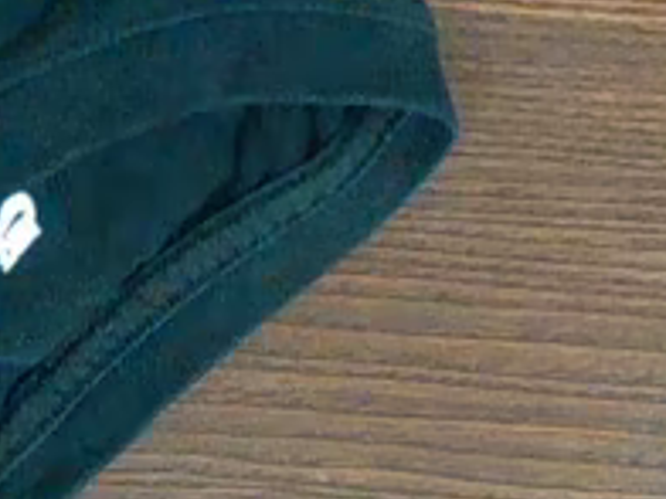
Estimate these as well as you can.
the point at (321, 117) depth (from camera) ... 22.4 cm
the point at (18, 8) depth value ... 22.1 cm
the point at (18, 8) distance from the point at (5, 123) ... 2.1 cm
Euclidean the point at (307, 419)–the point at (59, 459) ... 5.1 cm
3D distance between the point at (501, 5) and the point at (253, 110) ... 5.6 cm
